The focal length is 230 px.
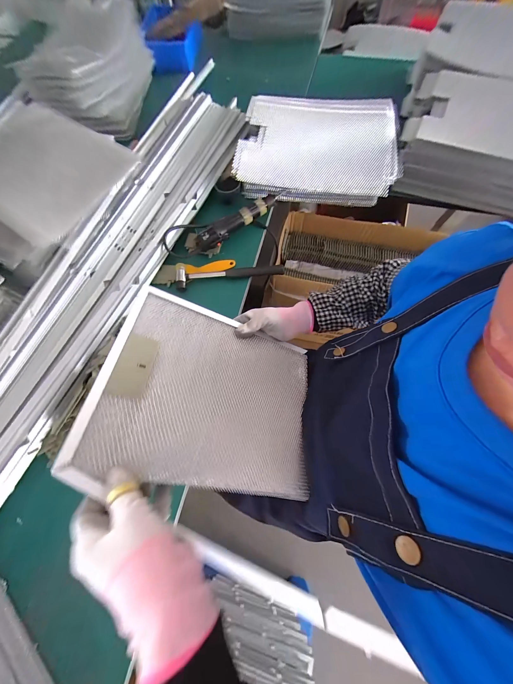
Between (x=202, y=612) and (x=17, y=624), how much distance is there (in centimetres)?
43.8

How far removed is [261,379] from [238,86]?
0.799 meters

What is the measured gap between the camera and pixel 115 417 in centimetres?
26.7

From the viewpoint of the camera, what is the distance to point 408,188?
0.538m

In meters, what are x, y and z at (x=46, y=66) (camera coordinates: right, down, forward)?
(-0.463, -0.607, 0.518)

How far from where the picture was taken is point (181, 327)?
14.68 inches

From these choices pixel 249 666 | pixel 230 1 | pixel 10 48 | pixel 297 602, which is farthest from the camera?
pixel 10 48

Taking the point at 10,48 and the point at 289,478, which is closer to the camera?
the point at 289,478

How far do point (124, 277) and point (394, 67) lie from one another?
2.858 feet

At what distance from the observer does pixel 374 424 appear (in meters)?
0.218

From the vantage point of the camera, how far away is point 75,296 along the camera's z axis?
0.477 meters

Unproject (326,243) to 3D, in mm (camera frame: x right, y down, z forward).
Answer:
(228, -322, 764)

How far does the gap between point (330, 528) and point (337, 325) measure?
313 millimetres

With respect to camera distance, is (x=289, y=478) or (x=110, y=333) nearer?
(x=289, y=478)

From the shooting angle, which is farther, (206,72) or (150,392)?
(206,72)

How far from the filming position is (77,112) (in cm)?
60.1

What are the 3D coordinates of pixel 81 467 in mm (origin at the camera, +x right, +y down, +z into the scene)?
(-171, 123, 229)

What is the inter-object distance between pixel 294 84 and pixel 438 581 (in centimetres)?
107.3

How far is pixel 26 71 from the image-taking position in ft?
1.775

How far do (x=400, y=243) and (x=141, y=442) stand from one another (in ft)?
2.753

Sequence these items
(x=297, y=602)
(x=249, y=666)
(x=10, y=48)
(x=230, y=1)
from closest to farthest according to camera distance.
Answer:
(x=297, y=602) < (x=249, y=666) < (x=230, y=1) < (x=10, y=48)

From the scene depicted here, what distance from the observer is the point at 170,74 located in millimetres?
683

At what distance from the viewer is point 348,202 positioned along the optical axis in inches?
22.58
